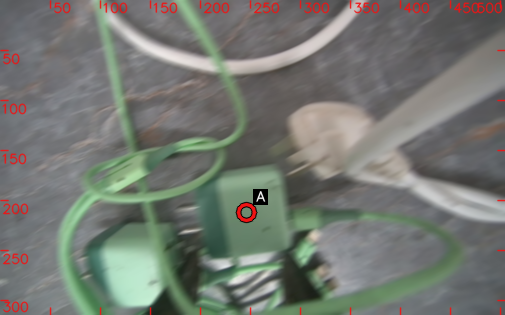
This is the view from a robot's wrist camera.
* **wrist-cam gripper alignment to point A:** Right 0.3 cm, up 2.2 cm
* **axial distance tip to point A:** 0.9 cm
